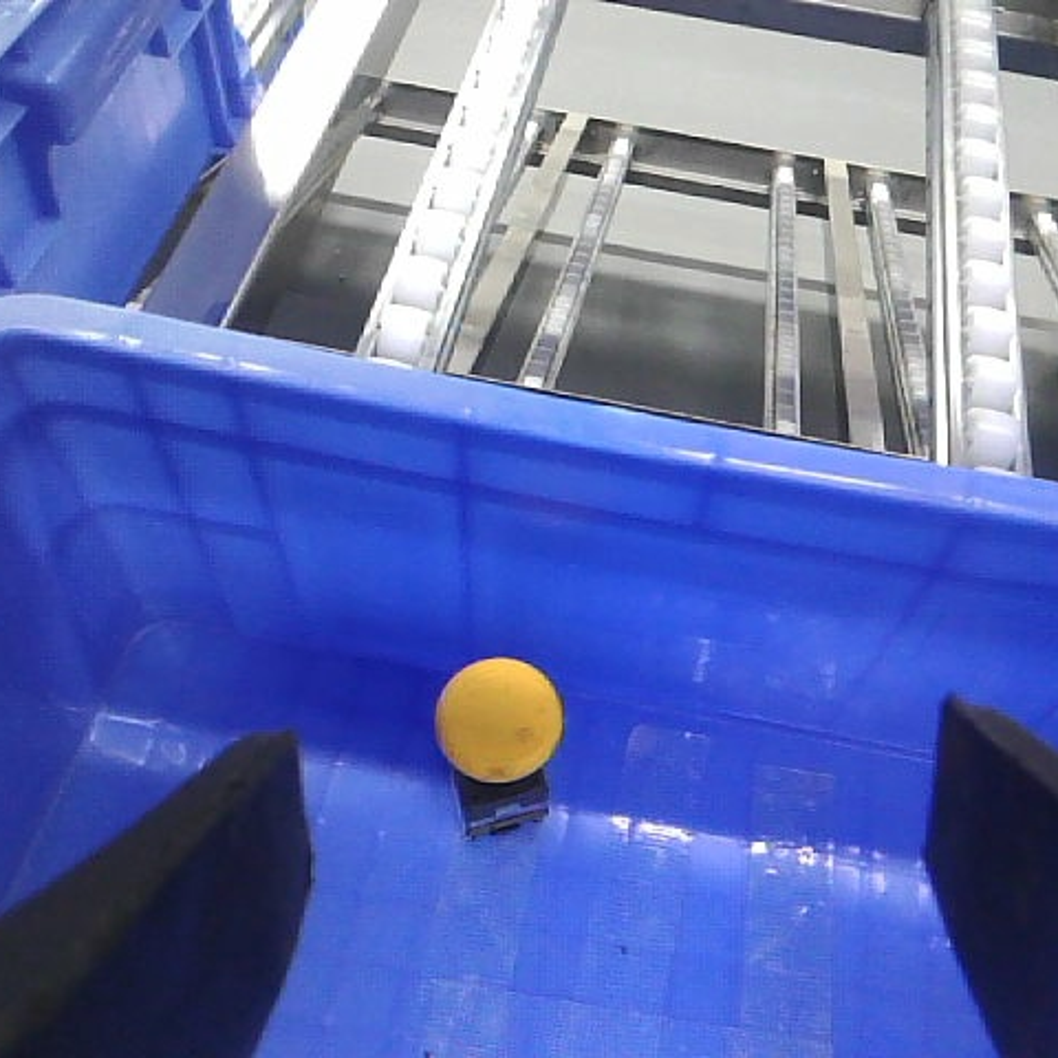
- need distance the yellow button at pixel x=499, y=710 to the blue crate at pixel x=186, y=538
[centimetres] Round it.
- Roughly 13 cm.
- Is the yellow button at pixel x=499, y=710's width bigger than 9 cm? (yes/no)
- no
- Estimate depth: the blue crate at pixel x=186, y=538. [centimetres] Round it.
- Looks like 37 cm.
